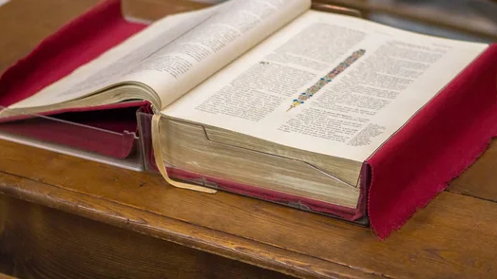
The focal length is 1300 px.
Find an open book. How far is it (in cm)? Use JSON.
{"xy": [269, 89], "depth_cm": 119.3}
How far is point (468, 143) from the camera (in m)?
1.208
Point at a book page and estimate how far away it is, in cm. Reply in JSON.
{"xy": [329, 84], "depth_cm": 120.7}
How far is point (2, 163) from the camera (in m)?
1.186
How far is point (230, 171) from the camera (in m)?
1.133
